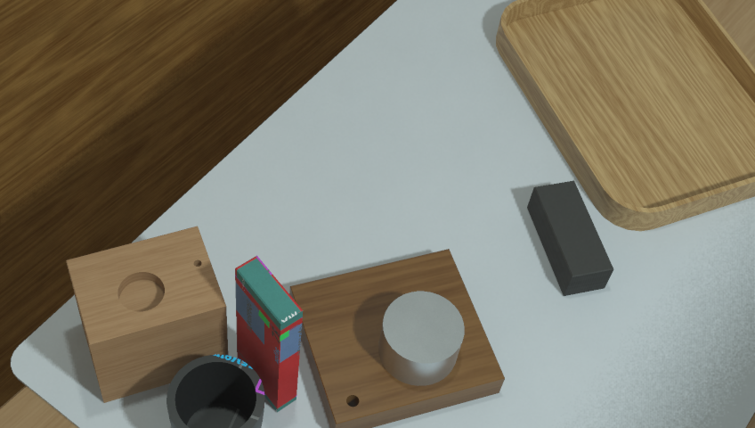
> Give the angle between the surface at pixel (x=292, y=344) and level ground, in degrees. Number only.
90
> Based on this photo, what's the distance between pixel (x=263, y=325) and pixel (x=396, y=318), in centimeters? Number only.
9.6
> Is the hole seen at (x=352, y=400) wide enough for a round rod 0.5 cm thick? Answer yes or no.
yes
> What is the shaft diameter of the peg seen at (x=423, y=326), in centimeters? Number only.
5.2
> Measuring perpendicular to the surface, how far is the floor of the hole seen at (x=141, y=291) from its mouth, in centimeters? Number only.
0.9
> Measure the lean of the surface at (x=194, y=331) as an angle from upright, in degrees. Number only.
0
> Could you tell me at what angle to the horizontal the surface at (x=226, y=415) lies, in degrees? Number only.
0
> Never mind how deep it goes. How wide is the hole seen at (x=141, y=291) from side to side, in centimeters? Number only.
2.8
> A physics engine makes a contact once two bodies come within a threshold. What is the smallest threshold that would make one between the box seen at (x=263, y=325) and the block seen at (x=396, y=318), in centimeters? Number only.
1.6
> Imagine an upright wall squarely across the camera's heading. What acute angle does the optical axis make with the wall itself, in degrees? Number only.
35
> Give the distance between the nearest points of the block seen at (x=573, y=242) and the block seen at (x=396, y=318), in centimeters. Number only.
7.2
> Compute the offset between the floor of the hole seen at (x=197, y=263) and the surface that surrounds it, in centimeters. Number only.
0.5
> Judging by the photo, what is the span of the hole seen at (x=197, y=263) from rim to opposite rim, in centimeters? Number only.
0.5
